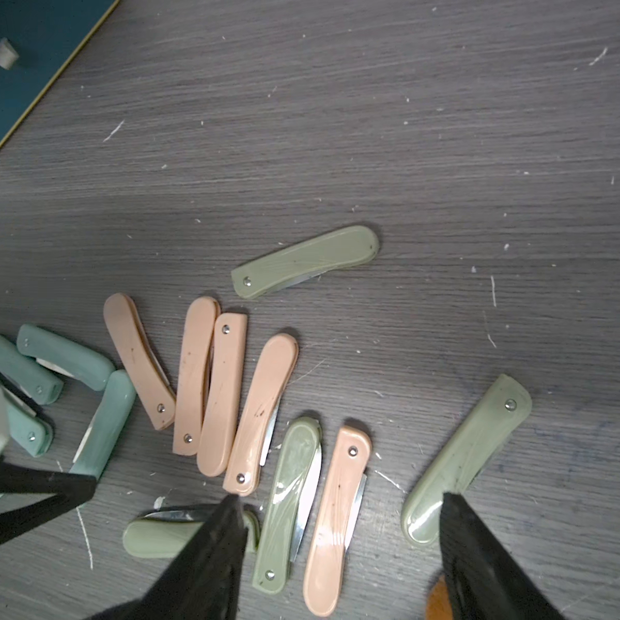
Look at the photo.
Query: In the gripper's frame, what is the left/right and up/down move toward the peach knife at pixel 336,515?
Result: 0.01 metres left, 0.10 metres down
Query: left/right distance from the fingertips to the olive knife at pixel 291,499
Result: 0.04 metres left
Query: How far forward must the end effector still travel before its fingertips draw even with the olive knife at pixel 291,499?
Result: 0.08 metres
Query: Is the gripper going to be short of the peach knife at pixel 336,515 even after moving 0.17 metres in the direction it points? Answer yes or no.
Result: no
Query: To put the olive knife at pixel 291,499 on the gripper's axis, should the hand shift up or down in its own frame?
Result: down
